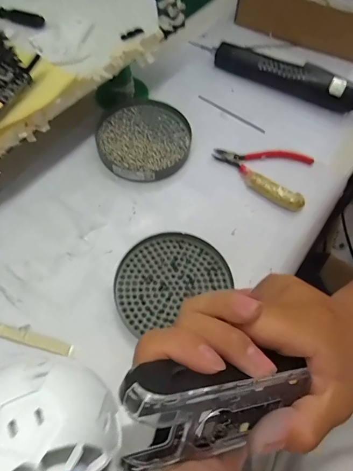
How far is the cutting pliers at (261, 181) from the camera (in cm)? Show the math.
Edge pixels: (214, 150), (303, 207)
Physical size parallel to the image plane ≈ 12.5 cm
Size in the image = sqrt((303 - 214)^2 + (207 - 150)^2) = 106 px
Focal length ≈ 350 px
Distance = focal length * physical size / size in the image = 350 * 12.5 / 106 = 41.3 cm
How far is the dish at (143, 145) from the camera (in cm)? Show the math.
Edge pixels: (95, 140), (191, 140)
Physical size parallel to the image plane ≈ 11.7 cm
Size in the image = 191 - 95 = 96 px
Distance = focal length * physical size / size in the image = 350 * 11.7 / 96 = 42.7 cm
